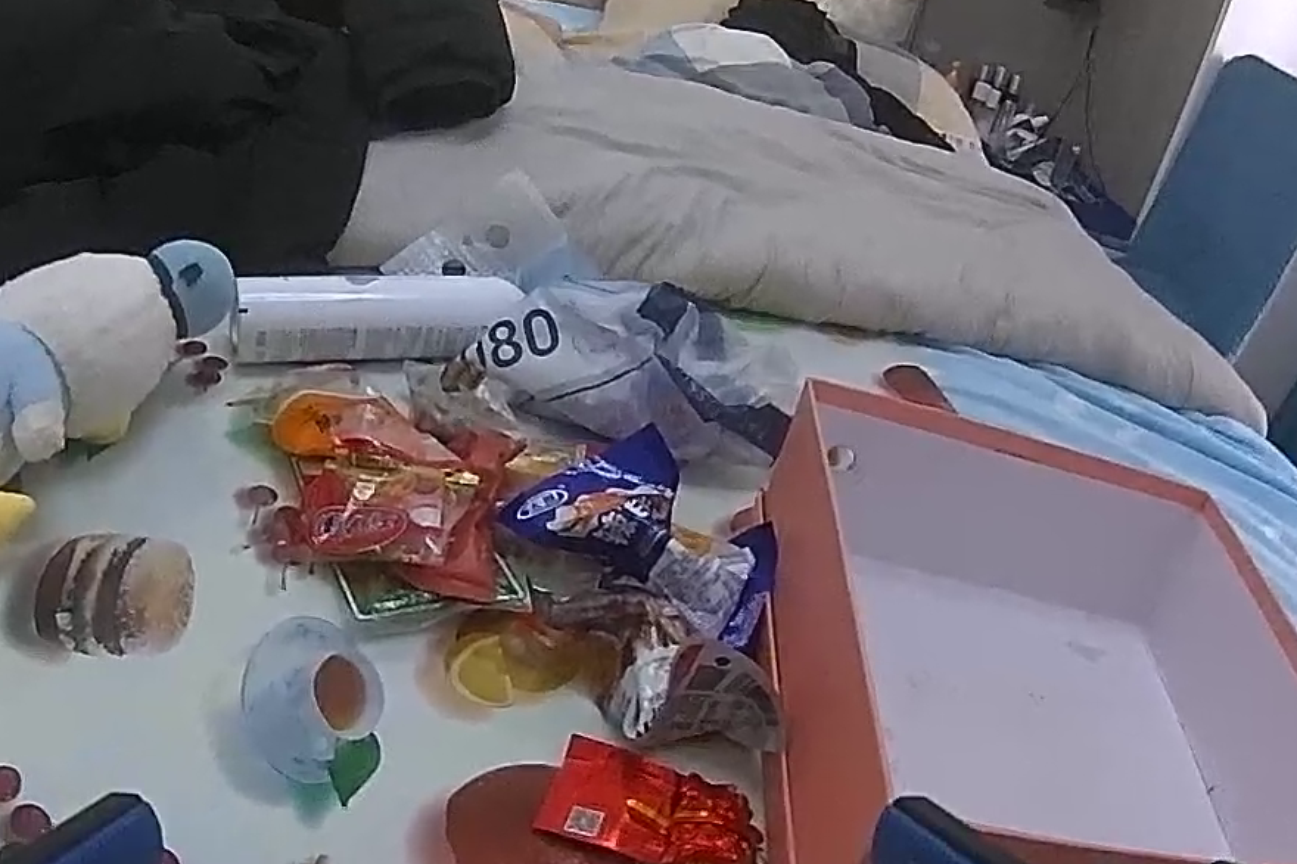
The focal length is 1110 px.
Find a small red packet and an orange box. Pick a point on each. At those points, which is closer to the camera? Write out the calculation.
Small red packet: pixel (615, 798), depth ~ 50.4 cm
Orange box: pixel (1041, 639), depth ~ 67.7 cm
Comparison: 50.4 < 67.7
Closer to the camera: small red packet
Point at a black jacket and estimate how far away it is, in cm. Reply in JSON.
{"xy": [18, 106], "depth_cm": 70.9}
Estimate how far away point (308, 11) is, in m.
0.936
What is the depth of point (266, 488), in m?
0.647
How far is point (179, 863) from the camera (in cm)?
43.6
